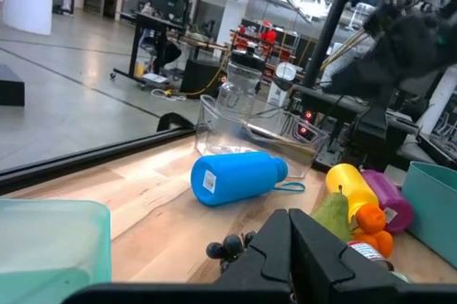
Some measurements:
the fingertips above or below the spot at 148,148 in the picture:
below
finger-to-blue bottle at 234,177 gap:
33.3 cm
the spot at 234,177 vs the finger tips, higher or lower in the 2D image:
higher
